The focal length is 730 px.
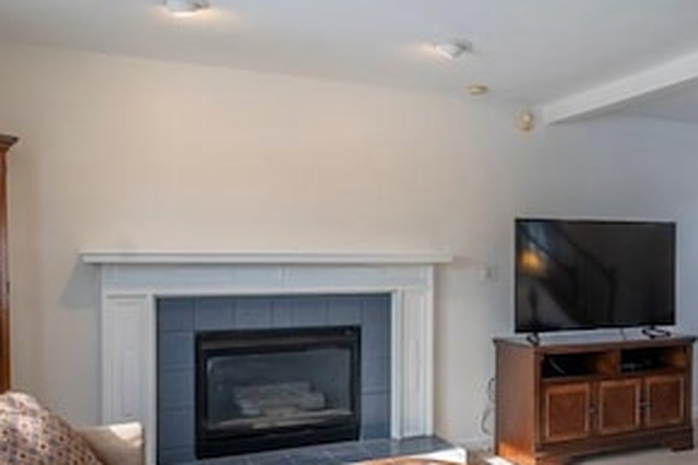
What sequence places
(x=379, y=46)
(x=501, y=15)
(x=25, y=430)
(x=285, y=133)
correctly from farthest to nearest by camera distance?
(x=285, y=133), (x=379, y=46), (x=501, y=15), (x=25, y=430)

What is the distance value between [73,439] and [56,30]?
6.67ft

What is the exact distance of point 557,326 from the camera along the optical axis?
4501 millimetres

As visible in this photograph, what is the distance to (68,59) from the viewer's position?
4.15m

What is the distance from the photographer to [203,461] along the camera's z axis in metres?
4.17

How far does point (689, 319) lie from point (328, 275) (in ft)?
9.49

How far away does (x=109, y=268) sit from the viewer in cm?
407

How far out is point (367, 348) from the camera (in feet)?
14.8

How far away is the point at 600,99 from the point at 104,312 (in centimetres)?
303

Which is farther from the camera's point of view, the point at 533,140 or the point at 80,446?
the point at 533,140

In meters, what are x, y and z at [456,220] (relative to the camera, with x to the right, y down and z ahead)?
(0.71, -0.08, 4.71)

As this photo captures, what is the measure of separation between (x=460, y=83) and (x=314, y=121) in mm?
895

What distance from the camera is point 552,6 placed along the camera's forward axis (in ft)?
9.82

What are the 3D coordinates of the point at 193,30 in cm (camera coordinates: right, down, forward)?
(-68, -93, 366)

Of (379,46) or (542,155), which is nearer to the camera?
(379,46)

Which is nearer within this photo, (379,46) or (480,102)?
(379,46)

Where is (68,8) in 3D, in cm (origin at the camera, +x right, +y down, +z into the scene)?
(-115, -94, 347)

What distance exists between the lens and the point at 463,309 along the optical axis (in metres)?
4.72

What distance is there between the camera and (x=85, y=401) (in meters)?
4.10

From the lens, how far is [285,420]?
441 cm

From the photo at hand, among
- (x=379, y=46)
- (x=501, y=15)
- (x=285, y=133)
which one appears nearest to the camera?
(x=501, y=15)

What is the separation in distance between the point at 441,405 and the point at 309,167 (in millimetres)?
1712

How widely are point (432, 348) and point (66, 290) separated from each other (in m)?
2.03
